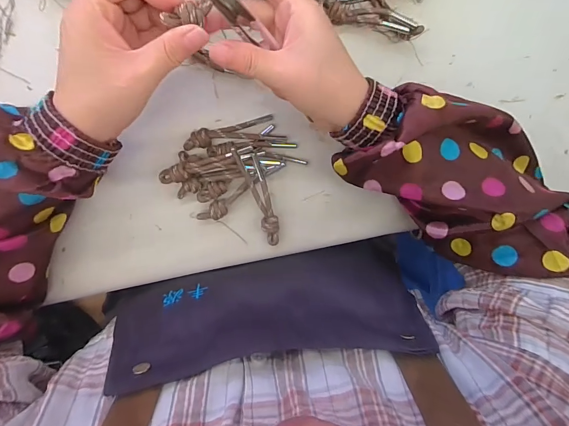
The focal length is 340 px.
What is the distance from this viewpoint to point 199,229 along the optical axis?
0.321m

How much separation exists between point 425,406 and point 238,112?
27.1 cm

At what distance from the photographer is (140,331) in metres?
0.271

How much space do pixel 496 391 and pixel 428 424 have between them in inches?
2.02

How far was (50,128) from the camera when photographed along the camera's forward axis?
8.63 inches

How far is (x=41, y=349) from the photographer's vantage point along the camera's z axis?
537 millimetres

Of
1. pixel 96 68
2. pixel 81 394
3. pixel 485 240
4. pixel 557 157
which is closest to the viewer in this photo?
pixel 96 68

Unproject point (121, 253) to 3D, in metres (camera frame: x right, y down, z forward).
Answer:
(-0.152, 0.038, 0.321)

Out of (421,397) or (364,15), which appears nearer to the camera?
(421,397)

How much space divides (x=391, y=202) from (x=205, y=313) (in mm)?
194

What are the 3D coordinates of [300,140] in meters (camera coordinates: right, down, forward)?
(0.015, -0.068, 0.321)

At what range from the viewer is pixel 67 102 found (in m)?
0.218

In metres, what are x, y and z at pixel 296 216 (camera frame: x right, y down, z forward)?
(0.011, 0.003, 0.328)

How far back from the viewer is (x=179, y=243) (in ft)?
1.058

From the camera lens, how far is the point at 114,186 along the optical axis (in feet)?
1.018

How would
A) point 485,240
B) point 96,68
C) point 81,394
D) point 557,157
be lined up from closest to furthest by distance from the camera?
1. point 96,68
2. point 81,394
3. point 485,240
4. point 557,157

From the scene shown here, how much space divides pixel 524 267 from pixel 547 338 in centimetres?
5.7

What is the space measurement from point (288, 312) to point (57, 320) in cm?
47.3

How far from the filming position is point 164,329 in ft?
0.898

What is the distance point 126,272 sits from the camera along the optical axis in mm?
323

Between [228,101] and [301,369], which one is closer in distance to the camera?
[301,369]

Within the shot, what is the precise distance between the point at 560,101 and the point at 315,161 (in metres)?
0.252

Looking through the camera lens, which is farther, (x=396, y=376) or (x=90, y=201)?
(x=90, y=201)
